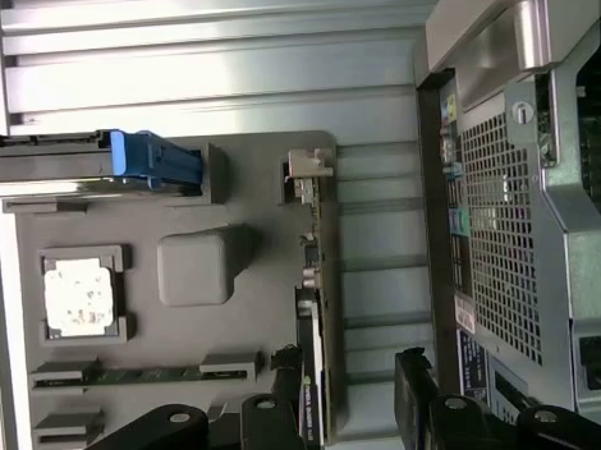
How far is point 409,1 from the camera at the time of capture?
0.339 metres

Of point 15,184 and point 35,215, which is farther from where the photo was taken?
point 35,215

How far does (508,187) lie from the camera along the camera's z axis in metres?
0.228

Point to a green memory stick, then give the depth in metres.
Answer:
[146, 372], 0.339 metres

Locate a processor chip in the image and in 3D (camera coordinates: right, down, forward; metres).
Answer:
(82, 295), at (-0.141, 0.046, 0.333)

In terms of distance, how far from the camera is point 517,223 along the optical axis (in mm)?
220

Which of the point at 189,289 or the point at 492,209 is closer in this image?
the point at 189,289

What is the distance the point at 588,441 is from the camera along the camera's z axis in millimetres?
90

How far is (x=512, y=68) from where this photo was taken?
0.205 metres

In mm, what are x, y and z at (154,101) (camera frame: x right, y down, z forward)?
(-101, -85, 350)

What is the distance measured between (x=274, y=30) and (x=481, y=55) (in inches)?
6.15

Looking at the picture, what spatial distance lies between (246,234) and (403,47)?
0.167 meters

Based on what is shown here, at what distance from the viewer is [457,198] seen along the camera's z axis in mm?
308

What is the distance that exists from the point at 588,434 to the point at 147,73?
1.097 feet

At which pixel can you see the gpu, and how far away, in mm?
(310,322), 270 mm

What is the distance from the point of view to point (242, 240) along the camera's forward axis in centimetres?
31.6

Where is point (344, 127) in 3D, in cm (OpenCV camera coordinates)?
(3.1, -6.7, 34.5)

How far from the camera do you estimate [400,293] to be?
1.143ft

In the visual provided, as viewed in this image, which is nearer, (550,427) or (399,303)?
(550,427)

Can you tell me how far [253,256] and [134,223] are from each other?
0.084m
